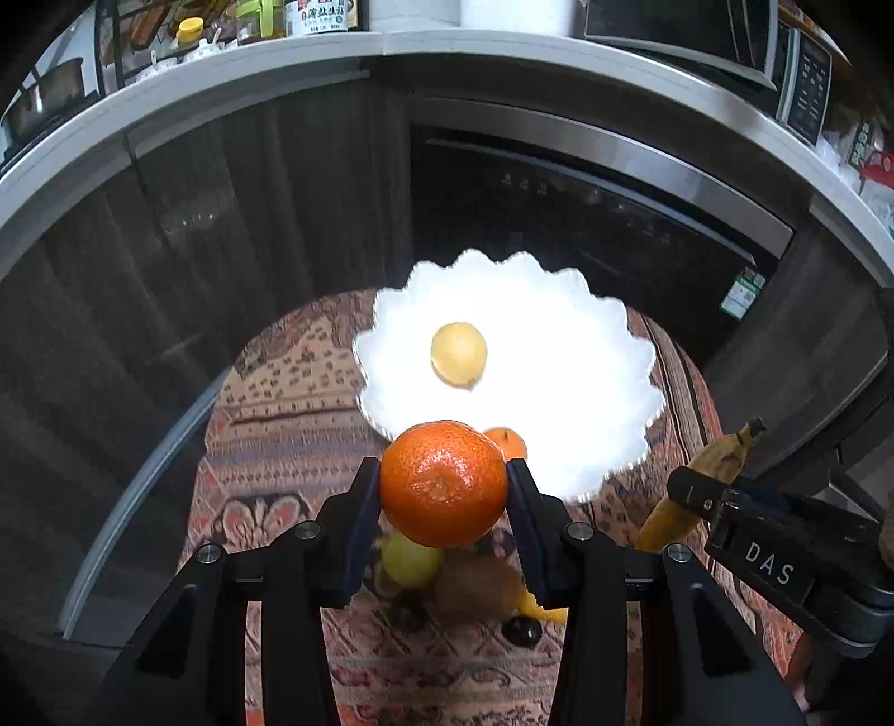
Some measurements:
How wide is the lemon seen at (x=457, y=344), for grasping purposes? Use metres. 0.052 m
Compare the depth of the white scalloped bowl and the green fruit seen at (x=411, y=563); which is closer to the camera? the green fruit
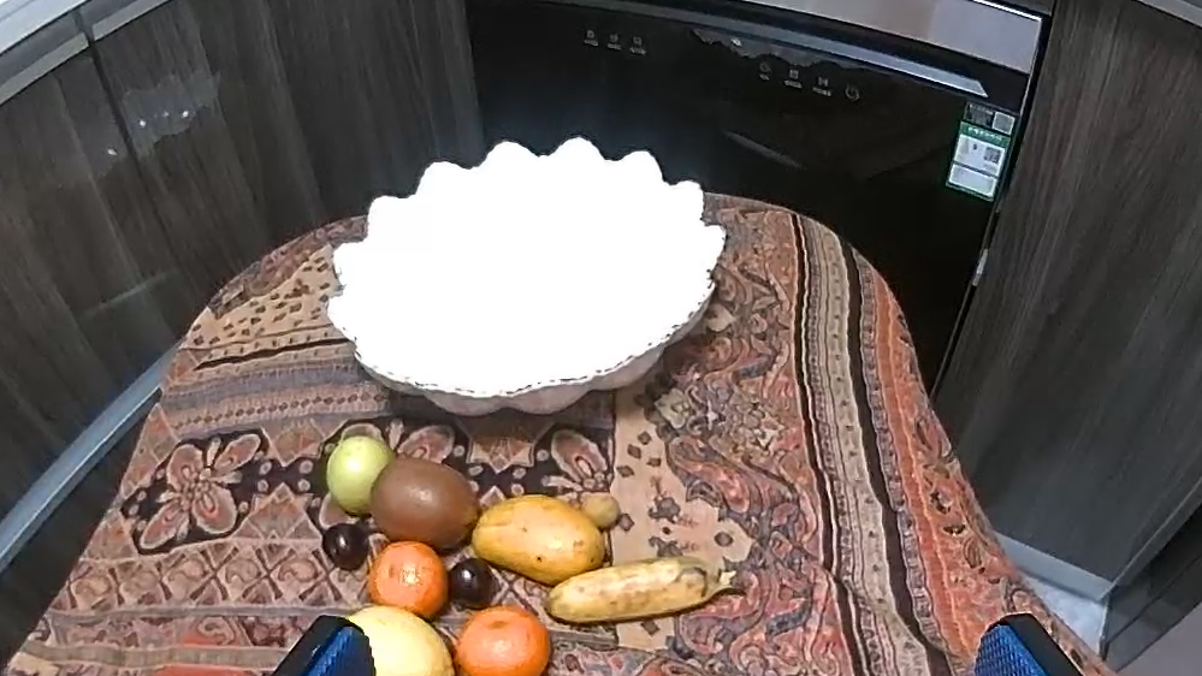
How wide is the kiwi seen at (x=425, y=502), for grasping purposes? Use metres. 0.044 m
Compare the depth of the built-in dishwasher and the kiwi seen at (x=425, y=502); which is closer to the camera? the kiwi
